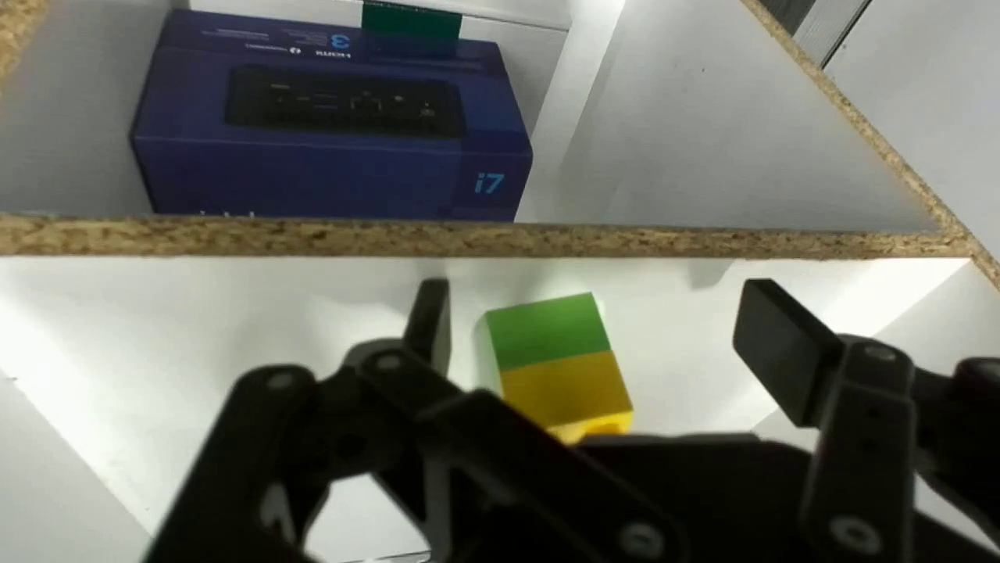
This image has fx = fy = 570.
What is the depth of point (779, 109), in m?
0.262
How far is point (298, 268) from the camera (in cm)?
13.5
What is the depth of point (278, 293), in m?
0.141
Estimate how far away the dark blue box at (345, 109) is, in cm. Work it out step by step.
Actual size: about 17.2 cm
Opposite edges: (137, 105), (522, 114)
Size in the image = sqrt((522 - 137)^2 + (114 - 105)^2) = 385 px
Distance from the camera = focal length * actual size / size in the image = 570 * 17.2 / 385 = 25.5 cm
